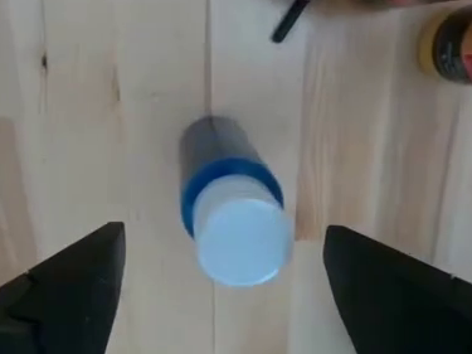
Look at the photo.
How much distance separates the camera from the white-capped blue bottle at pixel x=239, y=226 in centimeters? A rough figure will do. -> 11 centimetres.
